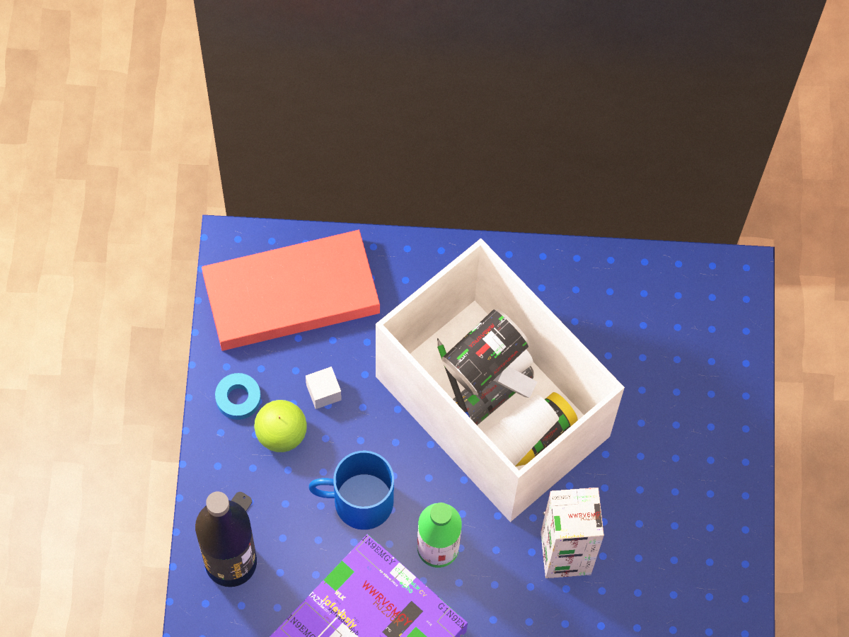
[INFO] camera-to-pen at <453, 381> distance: 3.4 metres
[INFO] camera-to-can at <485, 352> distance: 3.3 metres
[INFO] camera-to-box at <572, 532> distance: 3.2 metres
